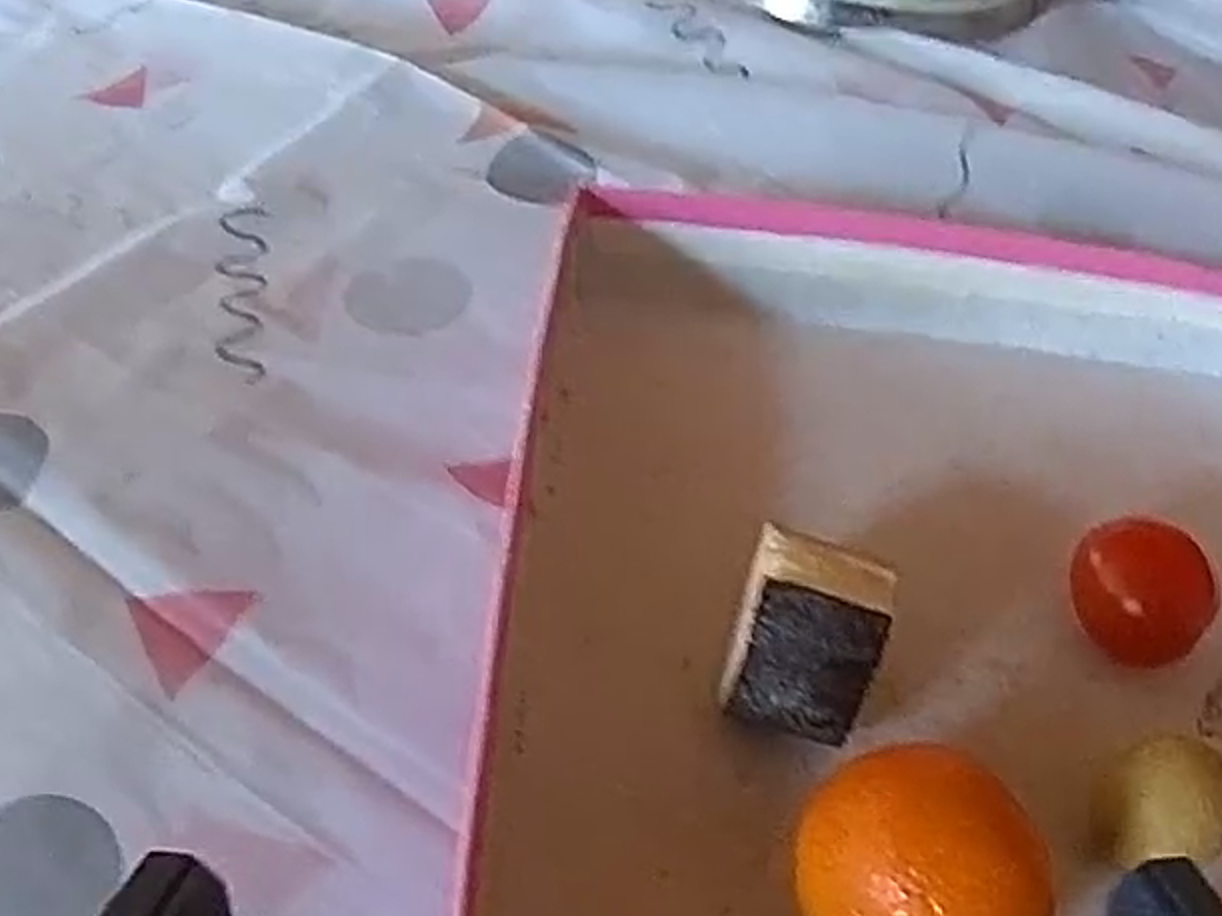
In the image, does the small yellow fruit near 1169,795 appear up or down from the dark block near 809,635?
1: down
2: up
1

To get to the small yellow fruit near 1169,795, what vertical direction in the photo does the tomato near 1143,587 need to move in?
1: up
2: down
2

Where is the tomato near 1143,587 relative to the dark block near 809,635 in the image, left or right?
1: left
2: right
2

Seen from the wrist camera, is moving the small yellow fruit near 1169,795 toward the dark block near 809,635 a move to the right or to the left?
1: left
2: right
1

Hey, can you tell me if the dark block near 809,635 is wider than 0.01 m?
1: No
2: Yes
2

